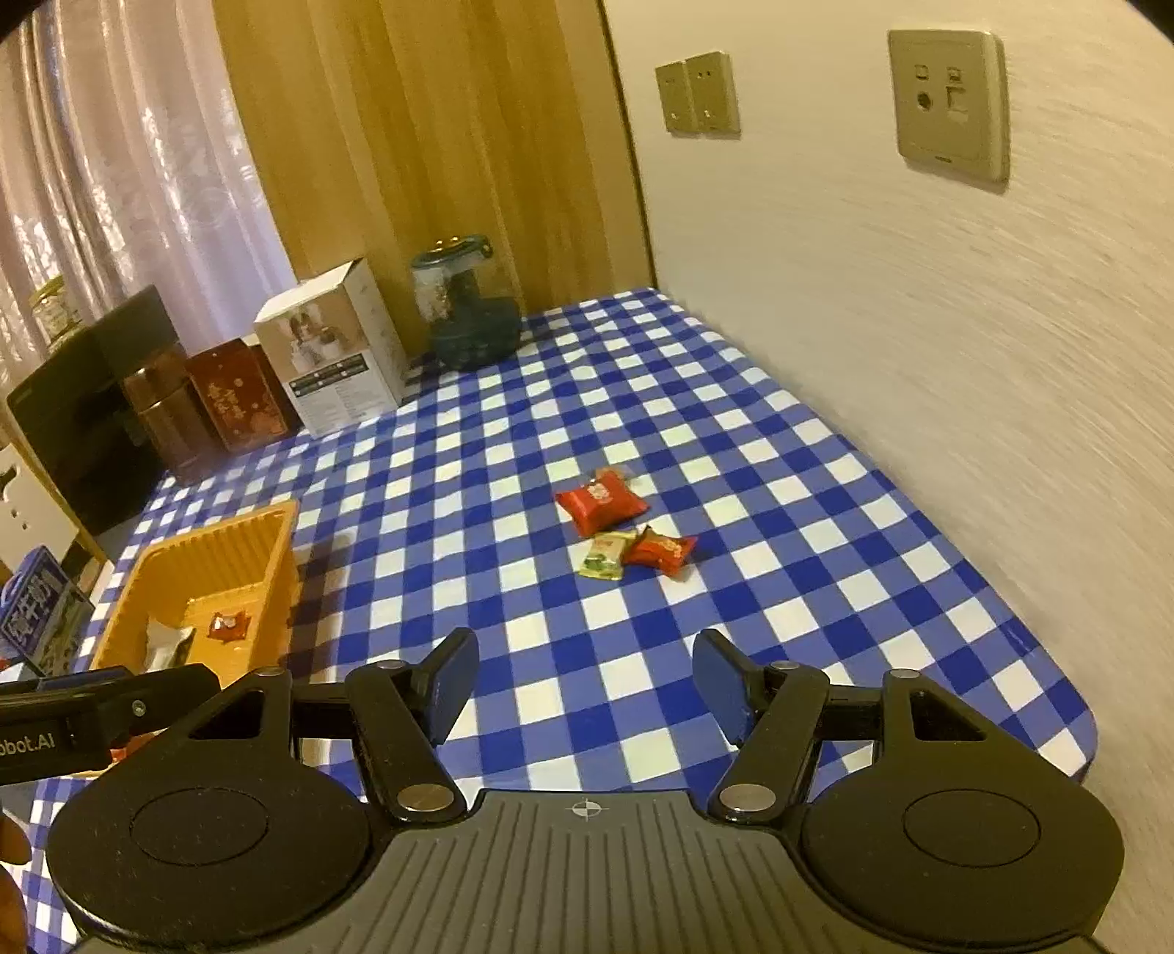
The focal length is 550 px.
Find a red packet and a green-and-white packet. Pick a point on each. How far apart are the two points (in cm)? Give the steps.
Red packet: at (602, 501), depth ≈ 41.9 cm
Green-and-white packet: at (606, 556), depth ≈ 39.1 cm
Difference in the image plane ≈ 4.0 cm
Depth difference = 41.9 − 39.1 = 2.8 cm
Total distance = √(difference in the image plane² + depth difference²) = √(4.0² + 2.8²) = 4.9 cm
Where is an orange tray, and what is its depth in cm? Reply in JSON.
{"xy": [221, 547], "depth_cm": 45.4}
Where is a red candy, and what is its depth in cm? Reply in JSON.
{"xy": [659, 549], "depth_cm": 37.7}
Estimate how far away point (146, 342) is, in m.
0.800
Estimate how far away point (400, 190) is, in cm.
62.8
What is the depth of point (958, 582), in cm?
31.0
